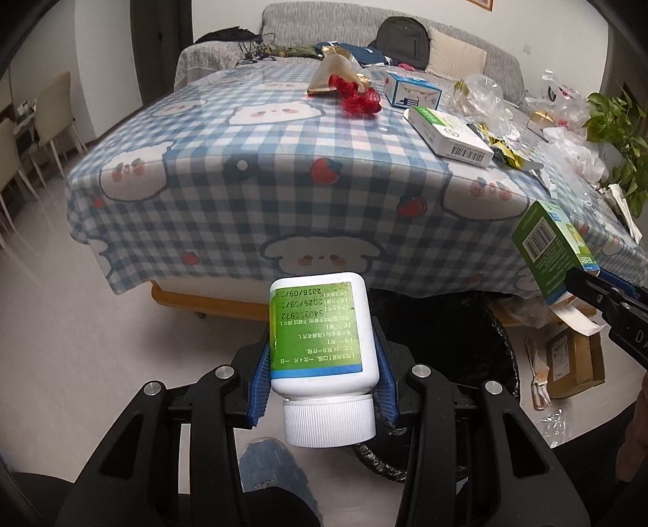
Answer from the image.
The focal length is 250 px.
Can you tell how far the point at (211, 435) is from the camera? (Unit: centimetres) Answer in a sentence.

The point at (211, 435) has a depth from the camera of 4.9 centimeters.

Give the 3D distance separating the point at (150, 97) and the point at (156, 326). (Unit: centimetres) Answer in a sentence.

The estimated distance from the point at (156, 326) to the point at (150, 97) is 308.6 centimeters.

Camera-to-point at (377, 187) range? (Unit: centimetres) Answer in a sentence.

The point at (377, 187) has a depth from the camera of 18.9 centimeters.

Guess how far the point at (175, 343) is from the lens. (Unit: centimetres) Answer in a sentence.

From the viewpoint of this photo, the point at (175, 343) is 52.6 centimeters away.

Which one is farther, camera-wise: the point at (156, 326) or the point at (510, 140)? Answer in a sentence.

Of the two, the point at (156, 326) and the point at (510, 140), the farther is the point at (156, 326).

